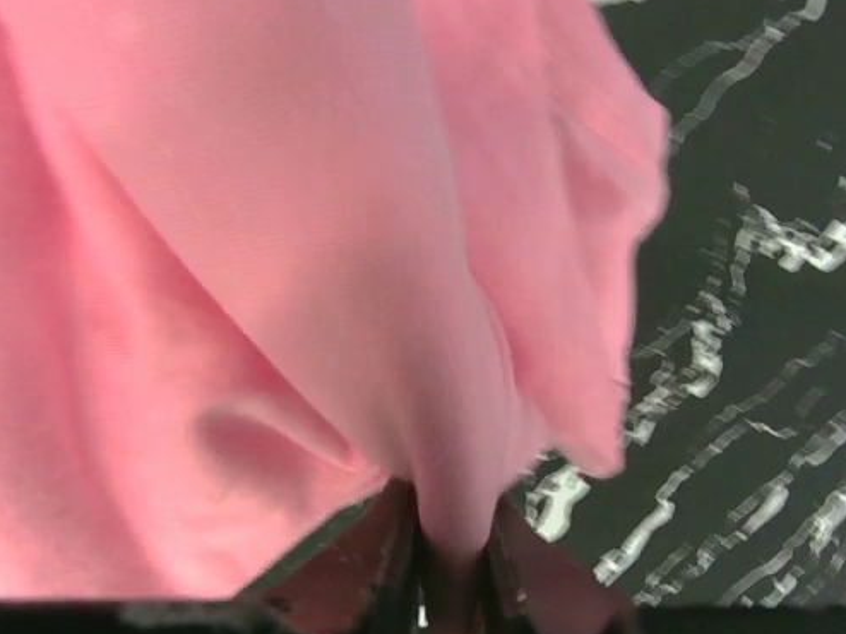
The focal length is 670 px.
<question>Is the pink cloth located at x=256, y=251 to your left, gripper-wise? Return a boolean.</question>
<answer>True</answer>
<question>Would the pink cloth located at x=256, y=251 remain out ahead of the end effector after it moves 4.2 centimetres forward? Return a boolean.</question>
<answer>False</answer>
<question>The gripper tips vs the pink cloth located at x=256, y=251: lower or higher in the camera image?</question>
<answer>Lower</answer>
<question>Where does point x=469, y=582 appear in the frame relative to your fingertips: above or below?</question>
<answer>Below</answer>
